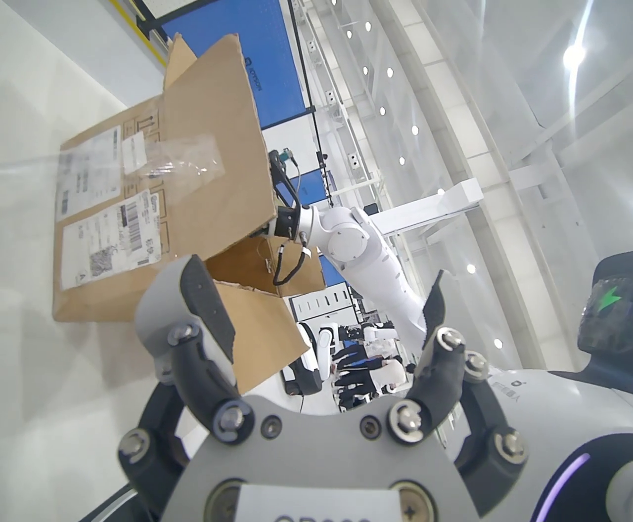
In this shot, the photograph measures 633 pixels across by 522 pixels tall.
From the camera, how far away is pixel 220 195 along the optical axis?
0.677ft

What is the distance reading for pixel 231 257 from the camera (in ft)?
1.80

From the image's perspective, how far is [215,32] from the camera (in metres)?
1.81

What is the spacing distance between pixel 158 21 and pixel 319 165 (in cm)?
269.2

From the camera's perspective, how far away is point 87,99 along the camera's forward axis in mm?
340

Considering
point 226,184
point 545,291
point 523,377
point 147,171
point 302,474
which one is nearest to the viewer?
point 302,474

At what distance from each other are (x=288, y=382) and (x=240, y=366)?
234.8 centimetres

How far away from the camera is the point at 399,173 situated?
6438 millimetres

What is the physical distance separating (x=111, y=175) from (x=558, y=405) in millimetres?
673

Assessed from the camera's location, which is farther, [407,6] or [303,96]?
[407,6]

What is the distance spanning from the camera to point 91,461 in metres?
0.22

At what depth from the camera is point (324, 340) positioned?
8.022ft

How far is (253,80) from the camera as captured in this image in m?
2.32

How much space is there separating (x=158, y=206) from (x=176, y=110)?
11.7 centimetres

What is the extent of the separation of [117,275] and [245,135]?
0.18m

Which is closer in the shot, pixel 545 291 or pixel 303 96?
pixel 303 96

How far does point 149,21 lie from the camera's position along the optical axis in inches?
62.53

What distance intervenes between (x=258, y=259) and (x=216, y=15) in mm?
2340

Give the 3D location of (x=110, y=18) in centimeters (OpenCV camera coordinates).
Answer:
(-135.0, -153.0, 129.5)

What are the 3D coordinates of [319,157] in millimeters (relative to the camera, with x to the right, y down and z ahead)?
(-65, -1687, 3825)

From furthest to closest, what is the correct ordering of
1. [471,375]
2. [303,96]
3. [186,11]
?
1. [303,96]
2. [186,11]
3. [471,375]

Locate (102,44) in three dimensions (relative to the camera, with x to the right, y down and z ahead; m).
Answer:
(-1.257, -1.225, 1.186)

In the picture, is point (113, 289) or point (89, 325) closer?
point (113, 289)
